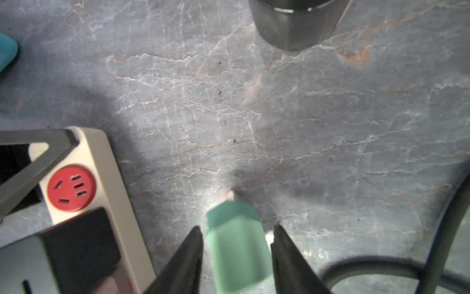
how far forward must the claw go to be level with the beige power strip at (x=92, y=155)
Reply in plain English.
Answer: In the gripper's forward direction, the gap from the tips to the beige power strip at (x=92, y=155) measures 6.1 cm.
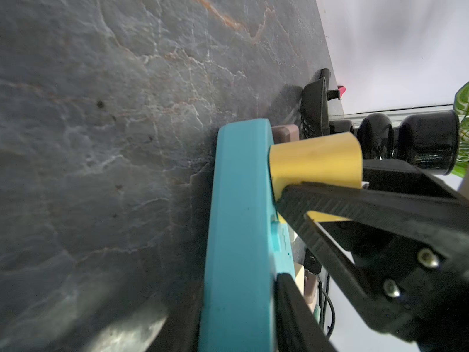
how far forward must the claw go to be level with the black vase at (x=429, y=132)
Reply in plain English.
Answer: In the gripper's forward direction, the gap from the tips to the black vase at (x=429, y=132) measures 21.2 cm.
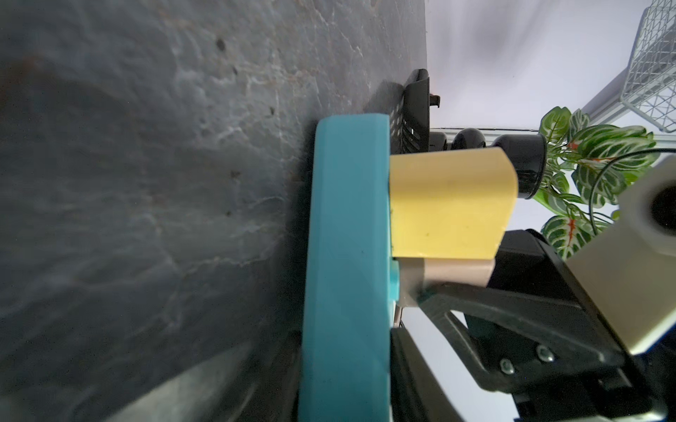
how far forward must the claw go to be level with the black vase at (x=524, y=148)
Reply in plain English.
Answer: In the gripper's forward direction, the gap from the tips to the black vase at (x=524, y=148) measures 26.5 cm.
